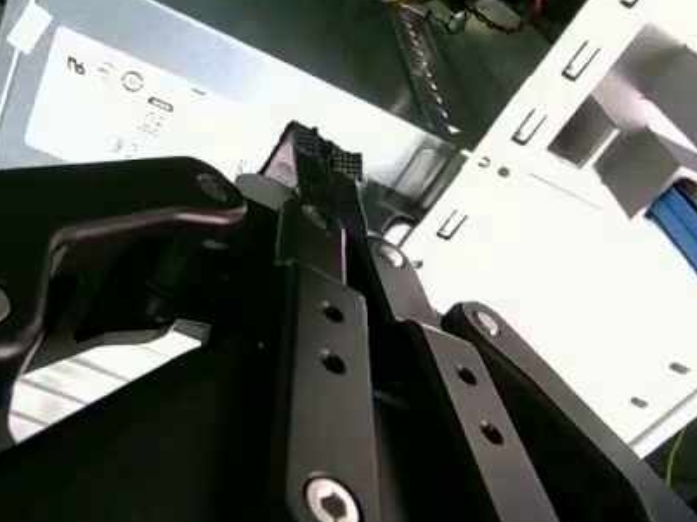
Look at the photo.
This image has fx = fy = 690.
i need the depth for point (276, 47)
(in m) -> 0.202m
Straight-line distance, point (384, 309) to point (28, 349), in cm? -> 5.8cm
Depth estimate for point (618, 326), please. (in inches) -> 19.1in
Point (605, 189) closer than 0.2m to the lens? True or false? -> False
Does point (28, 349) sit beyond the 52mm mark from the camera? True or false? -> True
